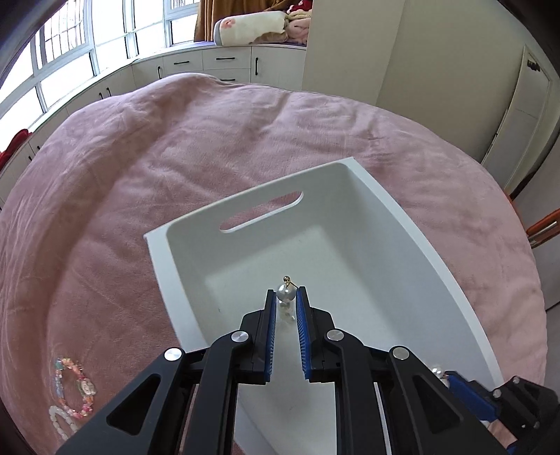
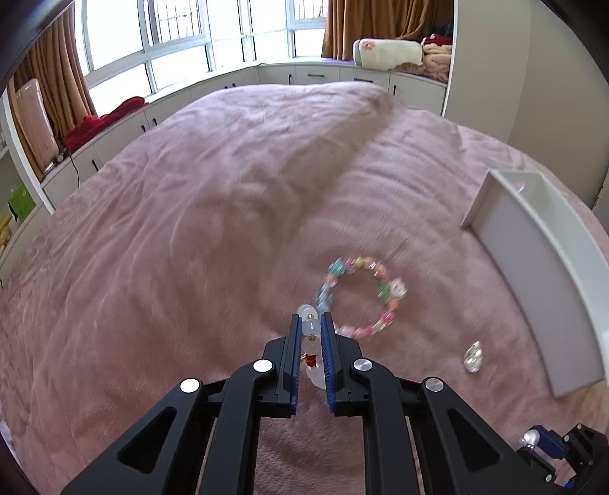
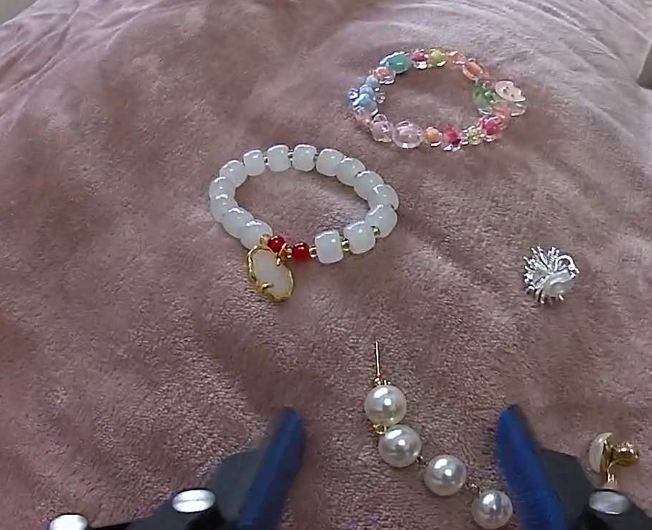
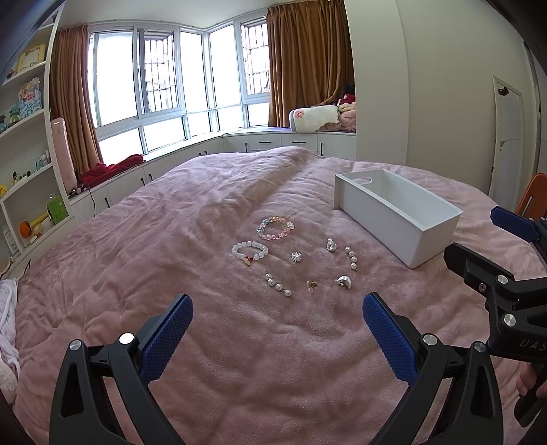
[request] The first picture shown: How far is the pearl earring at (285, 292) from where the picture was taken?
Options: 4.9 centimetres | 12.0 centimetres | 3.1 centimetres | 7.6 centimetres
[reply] 12.0 centimetres
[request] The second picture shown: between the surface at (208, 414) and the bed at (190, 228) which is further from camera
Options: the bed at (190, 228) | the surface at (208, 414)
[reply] the bed at (190, 228)
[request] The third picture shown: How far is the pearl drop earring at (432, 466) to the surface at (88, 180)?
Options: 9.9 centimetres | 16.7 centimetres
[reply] 16.7 centimetres
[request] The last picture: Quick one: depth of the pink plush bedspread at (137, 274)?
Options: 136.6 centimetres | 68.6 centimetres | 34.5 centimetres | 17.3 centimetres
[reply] 34.5 centimetres
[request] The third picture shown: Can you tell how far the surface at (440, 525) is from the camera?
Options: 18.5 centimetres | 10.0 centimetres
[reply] 10.0 centimetres
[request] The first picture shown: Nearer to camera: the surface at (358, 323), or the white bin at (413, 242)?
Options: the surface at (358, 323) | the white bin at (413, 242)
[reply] the white bin at (413, 242)
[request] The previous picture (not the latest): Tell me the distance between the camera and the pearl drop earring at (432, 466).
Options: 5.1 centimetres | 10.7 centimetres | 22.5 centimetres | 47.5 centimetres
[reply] 10.7 centimetres
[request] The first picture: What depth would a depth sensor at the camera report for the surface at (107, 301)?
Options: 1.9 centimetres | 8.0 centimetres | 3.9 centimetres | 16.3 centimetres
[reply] 16.3 centimetres
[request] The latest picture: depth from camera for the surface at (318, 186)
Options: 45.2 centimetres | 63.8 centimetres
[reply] 63.8 centimetres
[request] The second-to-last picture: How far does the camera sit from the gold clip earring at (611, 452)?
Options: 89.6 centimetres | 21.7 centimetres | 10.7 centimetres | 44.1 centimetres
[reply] 10.7 centimetres
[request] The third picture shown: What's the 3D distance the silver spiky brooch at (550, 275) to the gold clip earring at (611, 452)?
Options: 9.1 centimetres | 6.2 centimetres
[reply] 6.2 centimetres
